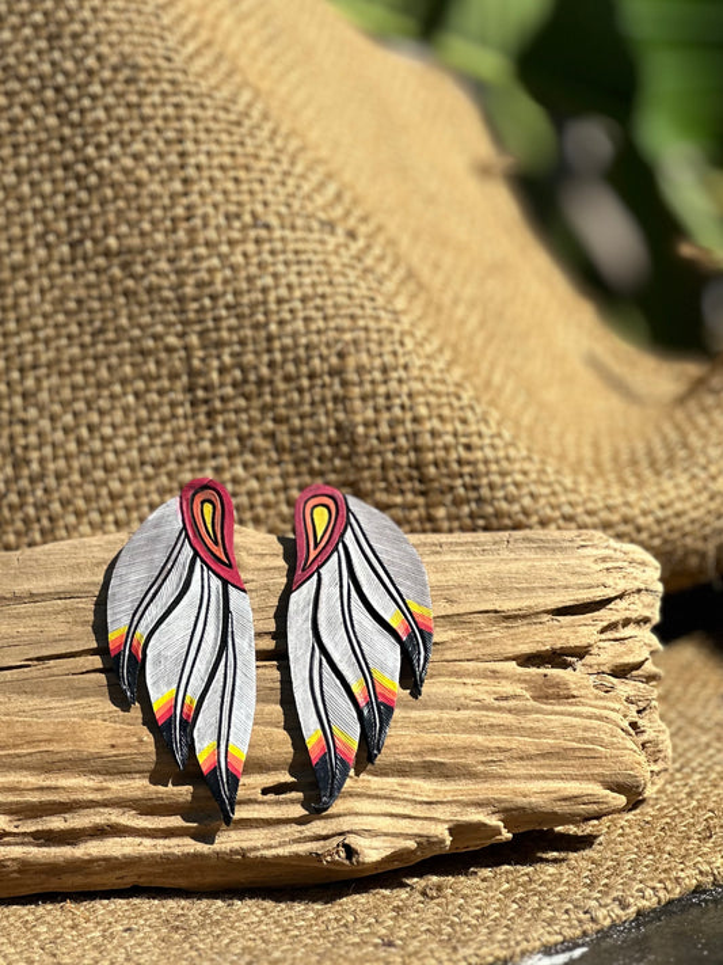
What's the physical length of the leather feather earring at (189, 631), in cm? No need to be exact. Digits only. 7
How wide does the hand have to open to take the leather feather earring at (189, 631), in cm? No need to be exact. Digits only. 3
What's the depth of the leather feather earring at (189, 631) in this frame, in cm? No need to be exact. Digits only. 32
